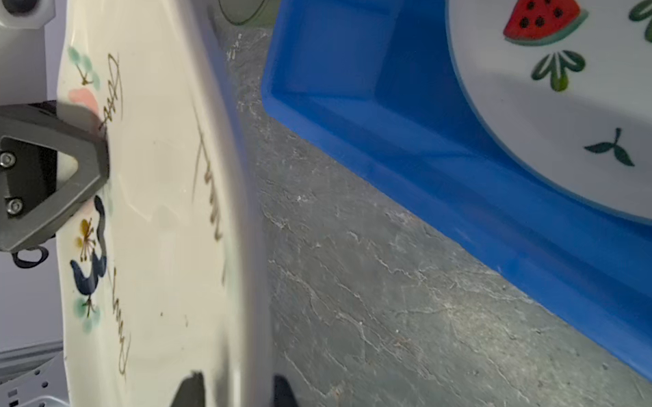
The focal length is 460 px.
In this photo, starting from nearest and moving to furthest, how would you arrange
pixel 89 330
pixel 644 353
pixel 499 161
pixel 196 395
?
pixel 196 395 → pixel 644 353 → pixel 89 330 → pixel 499 161

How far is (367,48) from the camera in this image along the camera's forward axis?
1.066 feet

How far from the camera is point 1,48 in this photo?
20.1cm

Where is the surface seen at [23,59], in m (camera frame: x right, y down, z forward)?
(-0.159, -0.071, 0.211)

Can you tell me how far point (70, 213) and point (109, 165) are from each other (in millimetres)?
42

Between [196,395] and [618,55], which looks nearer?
[196,395]

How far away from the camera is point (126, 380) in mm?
165

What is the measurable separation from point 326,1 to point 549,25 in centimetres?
12.2

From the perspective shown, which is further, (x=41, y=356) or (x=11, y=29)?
(x=41, y=356)

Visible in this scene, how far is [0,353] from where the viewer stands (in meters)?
0.73

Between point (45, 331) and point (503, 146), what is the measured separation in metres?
0.82

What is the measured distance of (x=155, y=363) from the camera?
139mm

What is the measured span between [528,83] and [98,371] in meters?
0.23

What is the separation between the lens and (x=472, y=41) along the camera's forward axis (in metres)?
0.25

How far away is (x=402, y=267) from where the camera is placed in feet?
1.15

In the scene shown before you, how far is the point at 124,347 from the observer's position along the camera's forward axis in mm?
165

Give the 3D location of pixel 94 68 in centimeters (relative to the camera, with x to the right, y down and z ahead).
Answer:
(-9.0, -4.9, 16.2)

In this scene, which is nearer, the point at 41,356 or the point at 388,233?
the point at 388,233

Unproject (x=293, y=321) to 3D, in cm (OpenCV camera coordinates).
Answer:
(-3.4, 9.9, 44.3)

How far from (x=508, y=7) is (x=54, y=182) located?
242mm

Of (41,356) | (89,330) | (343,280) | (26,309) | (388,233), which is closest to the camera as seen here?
(89,330)

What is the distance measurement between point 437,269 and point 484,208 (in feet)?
0.40

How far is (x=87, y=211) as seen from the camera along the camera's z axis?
193 millimetres
